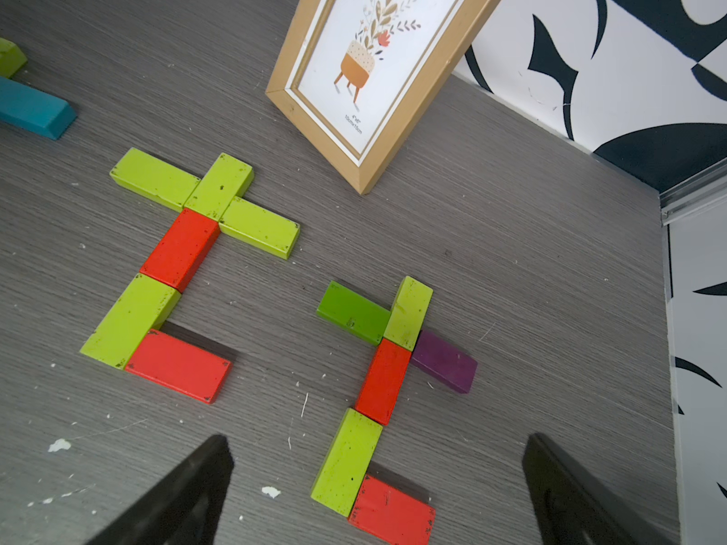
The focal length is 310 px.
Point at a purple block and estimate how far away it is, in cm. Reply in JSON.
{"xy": [437, 358], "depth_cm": 26.7}
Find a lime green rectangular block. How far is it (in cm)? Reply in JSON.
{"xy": [352, 449], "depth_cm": 22.6}
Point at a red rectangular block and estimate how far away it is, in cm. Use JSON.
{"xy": [388, 513], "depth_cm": 22.0}
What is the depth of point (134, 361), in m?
0.209
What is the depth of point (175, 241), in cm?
23.9
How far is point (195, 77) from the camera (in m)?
0.319
